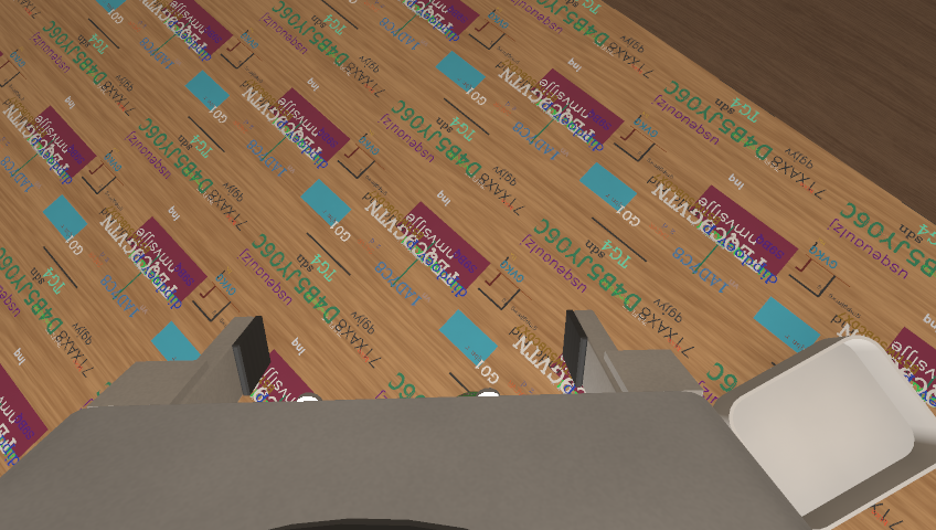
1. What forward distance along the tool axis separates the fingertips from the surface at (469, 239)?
29.1 centimetres
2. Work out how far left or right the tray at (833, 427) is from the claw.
right: 31.9 centimetres
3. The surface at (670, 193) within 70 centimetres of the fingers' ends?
yes
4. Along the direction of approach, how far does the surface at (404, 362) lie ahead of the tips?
22.9 centimetres
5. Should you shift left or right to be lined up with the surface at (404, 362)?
left
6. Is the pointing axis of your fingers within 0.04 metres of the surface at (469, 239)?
no
